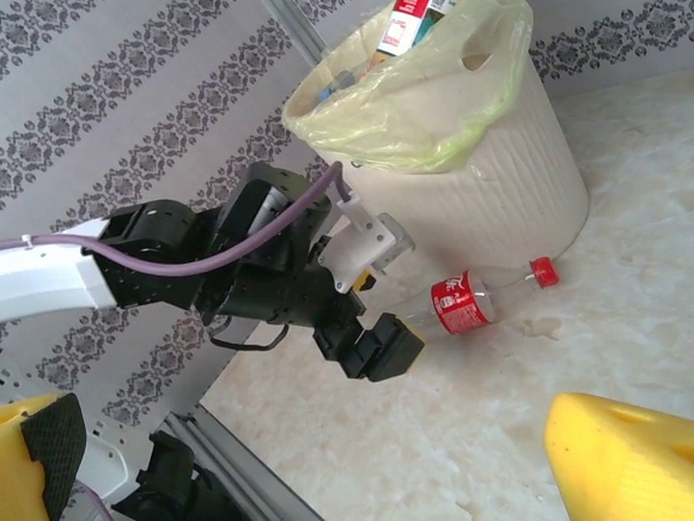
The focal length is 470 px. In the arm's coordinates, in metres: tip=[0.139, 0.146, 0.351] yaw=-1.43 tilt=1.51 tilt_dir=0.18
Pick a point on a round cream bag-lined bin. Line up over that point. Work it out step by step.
Round cream bag-lined bin: pixel (515, 186)
Spot straight below the gripper: below the picture
Error right in the picture: about 0.094 m
Error up in the picture: about 0.371 m
Picture right, in the arm's axes = (cos(yaw), sin(yaw)) = (cos(-1.43), sin(-1.43)) = (0.140, -0.990)
Picture up, in the arm's axes = (-sin(yaw), cos(yaw)) = (0.990, 0.140)
Move = error right * picture right + error up * picture up = 0.094 * (0.140, -0.990) + 0.371 * (0.990, 0.140) = (0.380, -0.041) m
Goal = tip + move = (0.139, 0.146) + (0.380, -0.041) = (0.519, 0.105) m
Distance to move = sqrt(0.380^2 + (-0.041)^2) = 0.382 m
Lined up already (within 0.02 m)? 0.382 >= 0.02, so no
